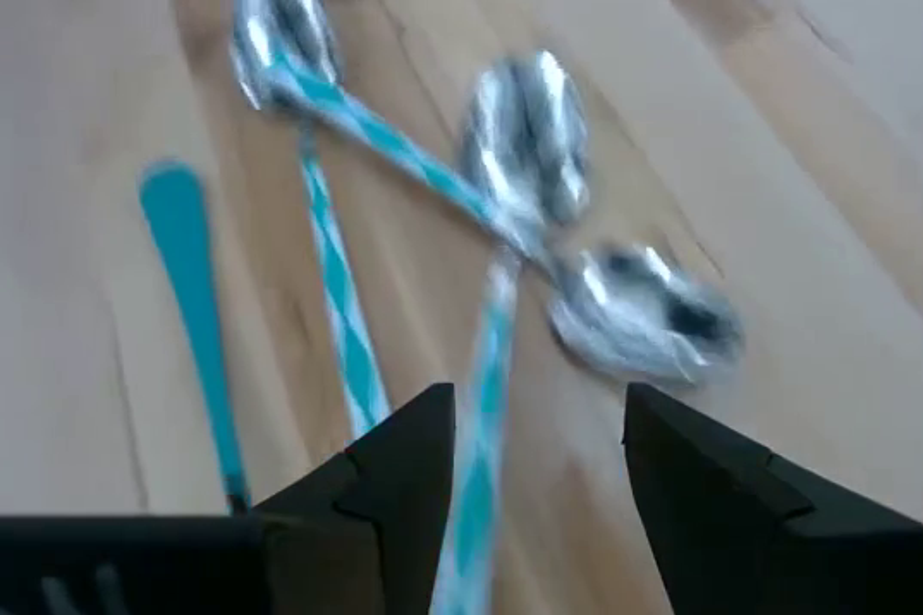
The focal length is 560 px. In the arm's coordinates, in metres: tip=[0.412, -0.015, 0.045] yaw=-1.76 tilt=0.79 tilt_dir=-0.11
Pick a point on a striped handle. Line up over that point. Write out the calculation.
Striped handle: pixel (485, 432)
Spot straight below the gripper: (543, 446)
Offset right in the image ≈ -0.016 m
Offset up in the image ≈ 0.004 m
Image right, in the arm's axes = (cos(yaw), sin(yaw)) = (cos(-1.76), sin(-1.76)) = (-0.188, -0.982)
Image up, in the arm's axes = (-sin(yaw), cos(yaw)) = (0.982, -0.188)
Move = offset right × image right + offset up × image up = -0.016 × (-0.188, -0.982) + 0.004 × (0.982, -0.188) = (0.007, 0.015) m
New position = tip + move = (0.412, -0.015) + (0.007, 0.015) = (0.419, 0.000) m
Length of the move = √(0.007² + 0.015²) = 0.017 m
Lined up before the move (within 0.02 m)? 0.017 < 0.02, so yes
